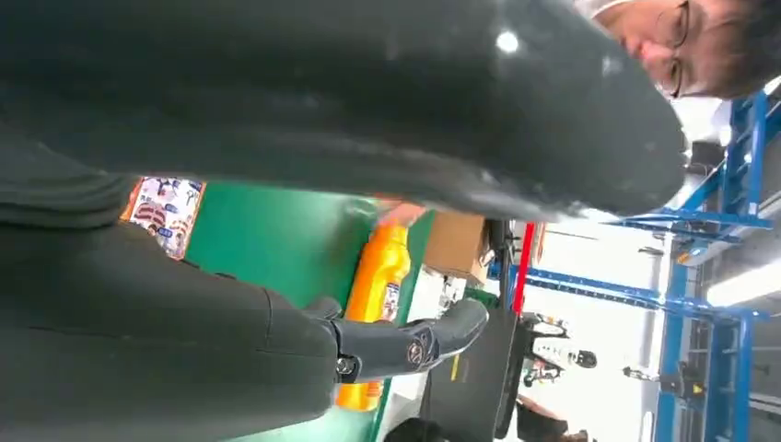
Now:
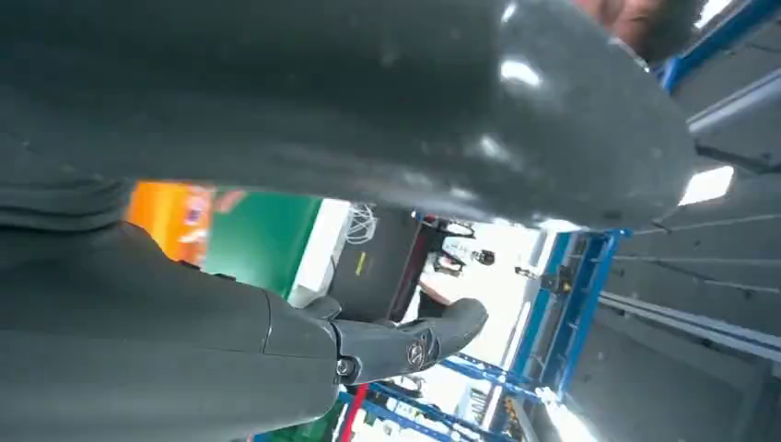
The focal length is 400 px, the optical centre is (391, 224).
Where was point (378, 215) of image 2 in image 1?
hidden
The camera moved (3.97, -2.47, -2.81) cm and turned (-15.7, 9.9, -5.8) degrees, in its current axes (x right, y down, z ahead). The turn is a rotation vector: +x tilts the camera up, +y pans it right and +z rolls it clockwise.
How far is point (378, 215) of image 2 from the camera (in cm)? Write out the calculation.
Match in image 1: hidden, so can't triangulate
Depth by eye ≈ 103.4 cm
